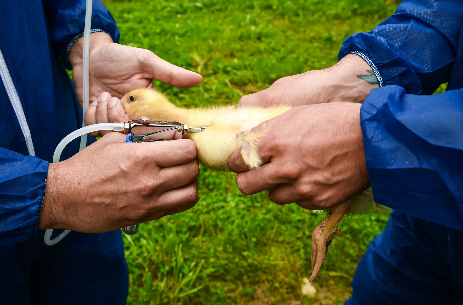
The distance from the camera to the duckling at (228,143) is 35.1cm.
